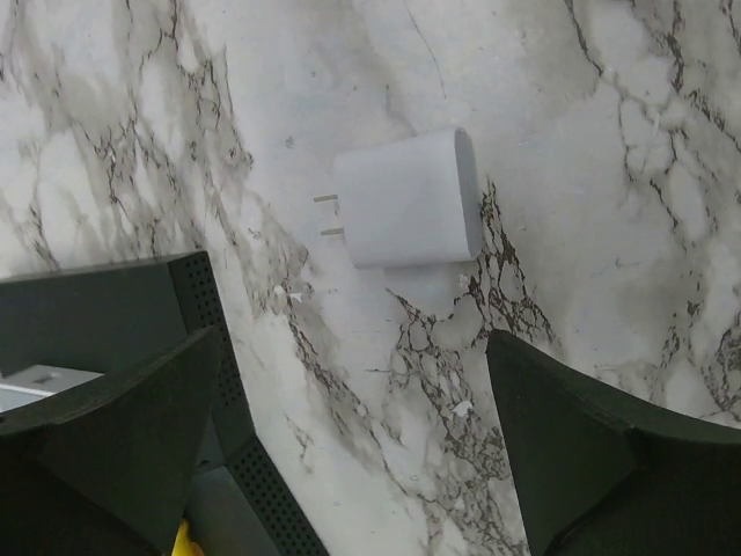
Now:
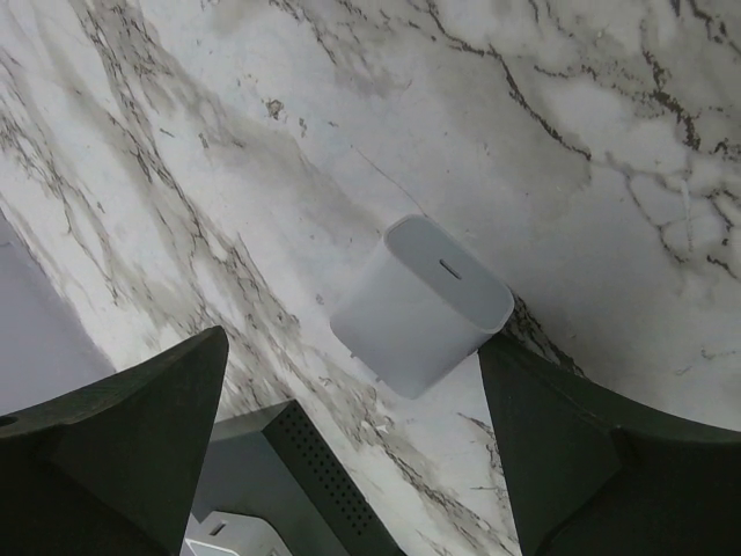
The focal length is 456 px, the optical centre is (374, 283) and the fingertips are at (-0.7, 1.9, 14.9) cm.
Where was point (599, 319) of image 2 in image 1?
[551, 217]
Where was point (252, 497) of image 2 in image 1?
[113, 356]
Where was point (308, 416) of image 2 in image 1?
[213, 272]
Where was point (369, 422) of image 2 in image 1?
[285, 287]
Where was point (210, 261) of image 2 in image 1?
[171, 68]
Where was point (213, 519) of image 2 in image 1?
[39, 371]
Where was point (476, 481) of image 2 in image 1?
[374, 362]
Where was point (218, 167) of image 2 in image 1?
out of view
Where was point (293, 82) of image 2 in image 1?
out of view
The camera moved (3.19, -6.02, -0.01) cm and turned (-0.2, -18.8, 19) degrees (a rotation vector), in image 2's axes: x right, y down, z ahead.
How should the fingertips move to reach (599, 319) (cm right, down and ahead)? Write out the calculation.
Match in image 1: (551, 217)
Lens distortion: small
Corrected for the turn = (551, 217) rotated by (0.2, 18.8, -19) degrees = (712, 109)
Parallax in y = 109 - 319 = -210 px
Pixels from centre = 109 - 283 = -174 px
Depth = (focal length · move down - pixels from centre · move ahead) / parallax = (456 · (-6.02) - (-174) · (-0.01)) / (-210) = (-2745.12 - 1.74) / (-210) = -2746.86 / (-210) = 13.1 cm
Right of the camera = (x - centre x) · depth / focal length = (599 - 374) · 13.1 / 456 = 6.5 cm
Down from the camera = (y - centre y) · depth / focal length = (319 - 283) · 13.1 / 456 = 1.0 cm
Offset = (right, down, depth) - fingertips = (6.5, 1.0, 13.1) - (-0.7, 1.9, 14.9) = (7.2, -0.9, -1.8) cm
Would closing now pinch that exact spot? no
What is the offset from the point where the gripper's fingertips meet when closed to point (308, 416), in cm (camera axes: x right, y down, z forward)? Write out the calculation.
Match in image 1: (213, 272)
Lens distortion: small
Corrected for the turn = (213, 272) rotated by (0.2, 18.8, -19) degrees = (371, 297)
Parallax in y = 297 - 416 = -119 px
Pixels from centre = 297 - 283 = 14 px
Depth = (focal length · move down - pixels from centre · move ahead) / parallax = (456 · (-6.02) - 14 · (-0.01)) / (-119) = (-2745.12 - (-0.14)) / (-119) = -2744.98 / (-119) = 23.1 cm
Right of the camera = (x - centre x) · depth / focal length = (308 - 374) · 23.1 / 456 = -3.3 cm
Down from the camera = (y - centre y) · depth / focal length = (416 - 283) · 23.1 / 456 = 6.7 cm
Offset = (right, down, depth) - fingertips = (-3.3, 6.7, 23.1) - (-0.7, 1.9, 14.9) = (-2.6, 4.8, 8.2) cm
Would closing now pinch that exact spot? no
